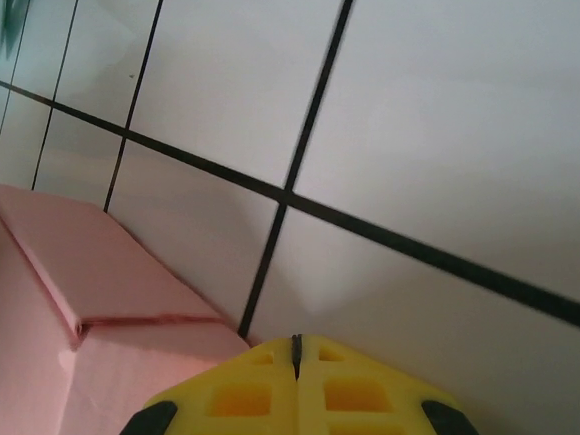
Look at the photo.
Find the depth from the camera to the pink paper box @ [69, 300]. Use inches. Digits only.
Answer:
3.7
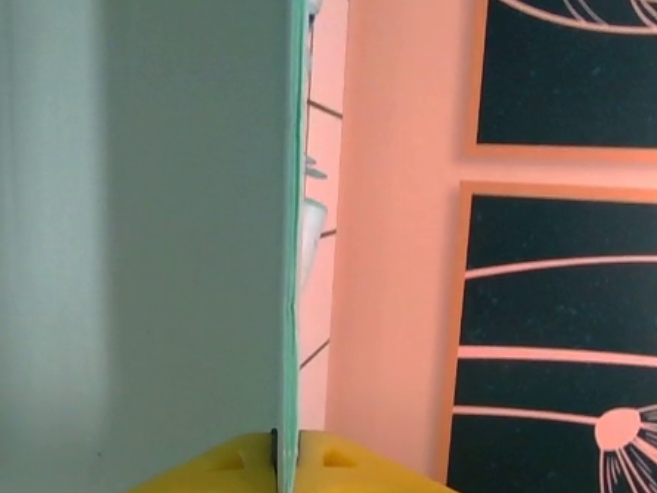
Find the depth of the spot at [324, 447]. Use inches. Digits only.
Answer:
3.3
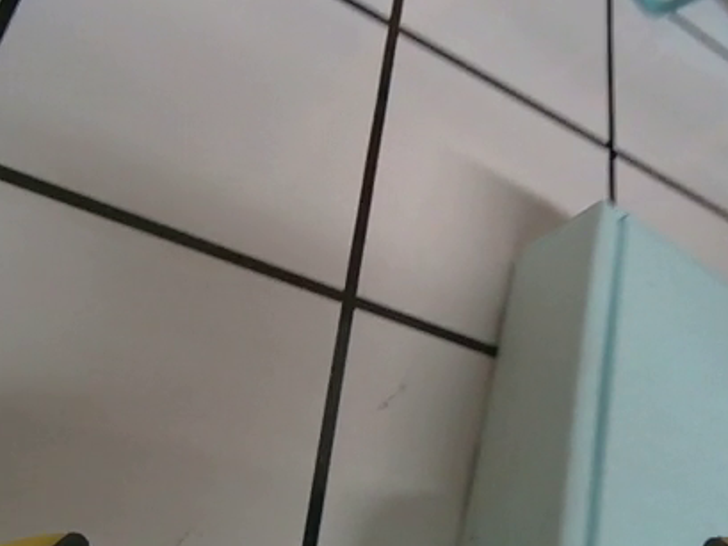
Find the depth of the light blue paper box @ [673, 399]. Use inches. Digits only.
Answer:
6.9
